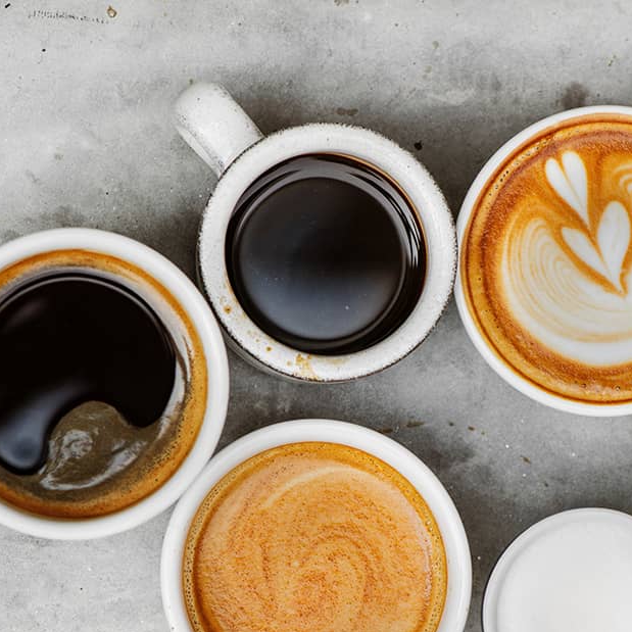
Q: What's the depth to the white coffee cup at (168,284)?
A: 0.355 m.
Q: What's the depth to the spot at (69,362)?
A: 0.366 m.
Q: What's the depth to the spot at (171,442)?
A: 0.370 m.
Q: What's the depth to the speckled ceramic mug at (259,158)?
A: 0.357 m.
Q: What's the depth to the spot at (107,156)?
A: 0.412 m.
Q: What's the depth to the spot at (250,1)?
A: 0.414 m.
